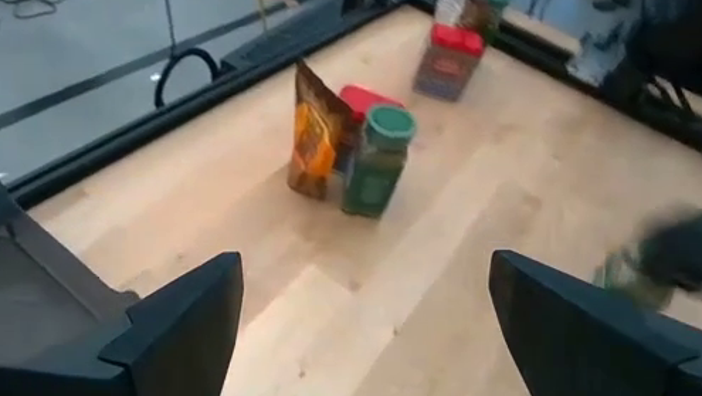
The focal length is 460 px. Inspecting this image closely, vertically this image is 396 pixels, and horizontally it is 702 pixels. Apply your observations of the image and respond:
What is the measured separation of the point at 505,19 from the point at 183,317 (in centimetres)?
88.9

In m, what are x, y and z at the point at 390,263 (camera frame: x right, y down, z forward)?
(0.035, 0.059, 0.421)

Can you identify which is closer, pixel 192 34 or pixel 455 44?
pixel 455 44

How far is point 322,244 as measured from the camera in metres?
0.42

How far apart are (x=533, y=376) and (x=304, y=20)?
49.33 inches

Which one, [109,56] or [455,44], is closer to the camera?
[455,44]

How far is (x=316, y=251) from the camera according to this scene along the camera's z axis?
41.0 centimetres

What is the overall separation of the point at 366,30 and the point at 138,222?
0.47m

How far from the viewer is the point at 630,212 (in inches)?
21.83

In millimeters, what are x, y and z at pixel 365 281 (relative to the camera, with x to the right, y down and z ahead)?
(12, 73, 401)

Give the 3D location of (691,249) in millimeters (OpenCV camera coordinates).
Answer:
(127, 19, 180)

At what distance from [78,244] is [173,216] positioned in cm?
7.8

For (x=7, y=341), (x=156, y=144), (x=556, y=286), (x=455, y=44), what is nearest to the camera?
(x=556, y=286)

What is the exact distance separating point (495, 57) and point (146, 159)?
1.823 feet

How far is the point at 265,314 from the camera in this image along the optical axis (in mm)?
358

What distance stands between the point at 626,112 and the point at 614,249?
0.30 metres

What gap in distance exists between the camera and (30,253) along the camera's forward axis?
0.34 meters

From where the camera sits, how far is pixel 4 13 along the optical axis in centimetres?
196.6

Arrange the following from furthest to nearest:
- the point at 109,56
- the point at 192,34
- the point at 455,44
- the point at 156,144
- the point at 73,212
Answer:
the point at 192,34 > the point at 109,56 > the point at 455,44 > the point at 156,144 > the point at 73,212

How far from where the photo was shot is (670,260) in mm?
185

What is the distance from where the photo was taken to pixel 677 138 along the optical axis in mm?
689

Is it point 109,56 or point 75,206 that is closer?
point 75,206

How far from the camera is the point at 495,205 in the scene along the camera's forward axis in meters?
0.51
